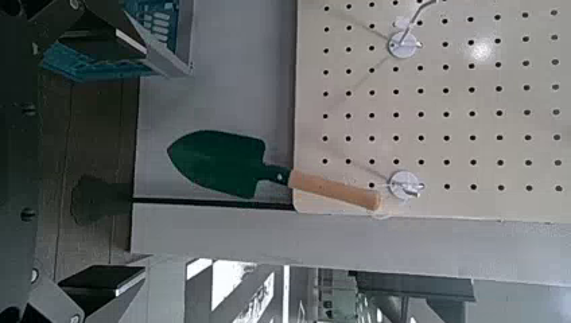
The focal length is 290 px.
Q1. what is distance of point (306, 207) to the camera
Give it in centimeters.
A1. 37.1 cm

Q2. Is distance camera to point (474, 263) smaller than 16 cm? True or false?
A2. false

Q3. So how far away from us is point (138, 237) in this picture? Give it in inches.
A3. 17.6 in

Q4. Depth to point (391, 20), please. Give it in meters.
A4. 0.367 m

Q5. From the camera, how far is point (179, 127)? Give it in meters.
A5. 0.444 m

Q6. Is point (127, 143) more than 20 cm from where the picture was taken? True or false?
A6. true

